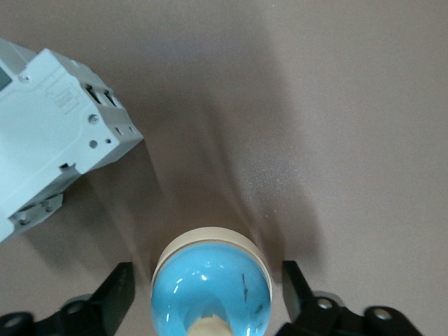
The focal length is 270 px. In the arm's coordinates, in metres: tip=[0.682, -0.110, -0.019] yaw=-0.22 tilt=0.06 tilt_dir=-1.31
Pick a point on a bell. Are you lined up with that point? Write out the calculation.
Bell: pixel (210, 287)
Spot straight below the gripper: (207, 267)
Gap right in the image ≈ 0.003 m
Gap up in the image ≈ 0.016 m (as if seen from straight overhead; perspective puts the point's pixel below the landing spot)
Image right, in the arm's axes = (cos(yaw), sin(yaw)) = (cos(-0.22), sin(-0.22)) = (0.976, -0.218)
Image up, in the arm's axes = (-sin(yaw), cos(yaw)) = (0.218, 0.976)
Move = gap right * image right + gap up * image up = 0.003 * (0.976, -0.218) + 0.016 * (0.218, 0.976) = (0.006, 0.015) m
Goal = tip + move = (0.682, -0.110) + (0.006, 0.015) = (0.688, -0.095) m
Length of the move = sqrt(0.006^2 + 0.015^2) = 0.016 m
Lined up (within 0.02 m)? 0.016 < 0.02, so yes
